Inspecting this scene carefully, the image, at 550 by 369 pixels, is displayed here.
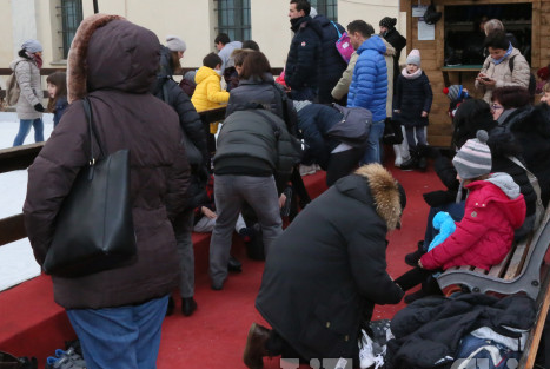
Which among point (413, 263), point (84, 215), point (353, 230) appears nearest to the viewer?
point (84, 215)

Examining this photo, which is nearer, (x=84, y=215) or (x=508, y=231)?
(x=84, y=215)

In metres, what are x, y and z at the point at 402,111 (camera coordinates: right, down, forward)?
(1.57, -0.90, 10.22)

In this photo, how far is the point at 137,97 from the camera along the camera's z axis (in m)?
3.18

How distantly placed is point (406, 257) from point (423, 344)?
2745 millimetres

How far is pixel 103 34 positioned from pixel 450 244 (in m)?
2.61

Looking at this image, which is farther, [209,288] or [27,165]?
[209,288]

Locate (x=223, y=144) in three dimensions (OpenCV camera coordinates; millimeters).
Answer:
(-355, -275, 5698)

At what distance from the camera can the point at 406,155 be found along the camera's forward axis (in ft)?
33.8

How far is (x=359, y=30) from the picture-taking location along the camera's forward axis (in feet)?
27.7

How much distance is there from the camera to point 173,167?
10.8ft

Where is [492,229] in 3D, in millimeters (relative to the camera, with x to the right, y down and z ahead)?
(1275, 262, 4834)

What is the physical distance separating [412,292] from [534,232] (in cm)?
97

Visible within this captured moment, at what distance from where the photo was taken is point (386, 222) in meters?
4.31

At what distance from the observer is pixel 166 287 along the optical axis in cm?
321

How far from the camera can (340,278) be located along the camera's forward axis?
14.5 feet

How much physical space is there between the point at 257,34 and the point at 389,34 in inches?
312

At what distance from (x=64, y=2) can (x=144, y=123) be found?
62.2ft

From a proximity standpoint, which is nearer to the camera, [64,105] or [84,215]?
[84,215]

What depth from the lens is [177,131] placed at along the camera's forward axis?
331 centimetres

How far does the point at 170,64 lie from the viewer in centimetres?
568

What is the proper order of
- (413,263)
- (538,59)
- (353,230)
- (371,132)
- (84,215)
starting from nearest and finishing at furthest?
(84,215) < (353,230) < (413,263) < (371,132) < (538,59)

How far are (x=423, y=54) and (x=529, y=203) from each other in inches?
228
